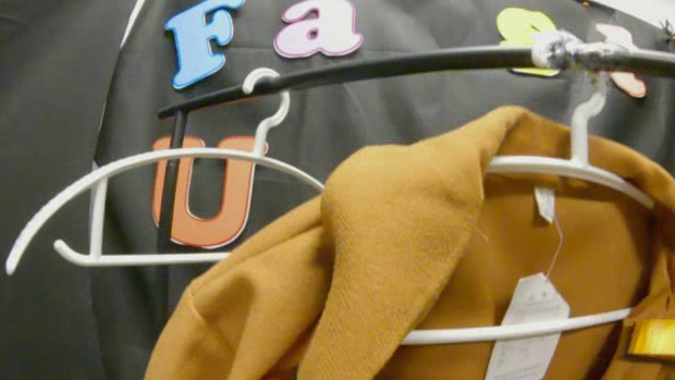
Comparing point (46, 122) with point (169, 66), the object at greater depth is point (169, 66).
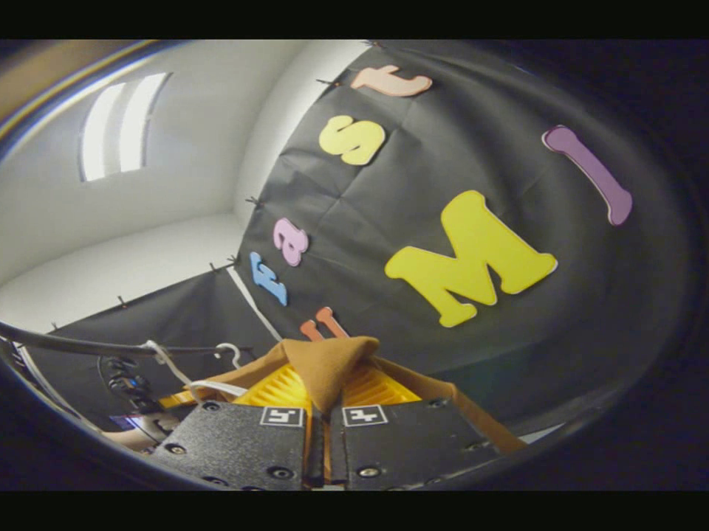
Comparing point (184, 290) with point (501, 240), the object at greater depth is point (184, 290).
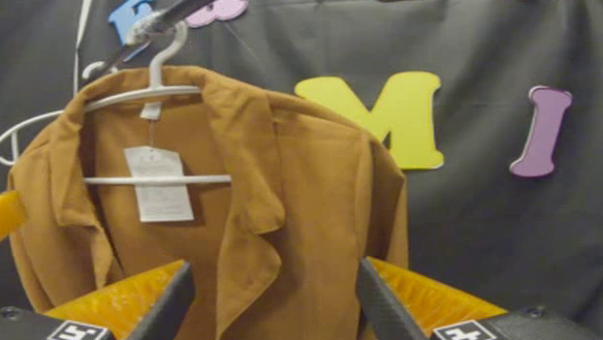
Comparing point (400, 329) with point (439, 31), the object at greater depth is point (439, 31).
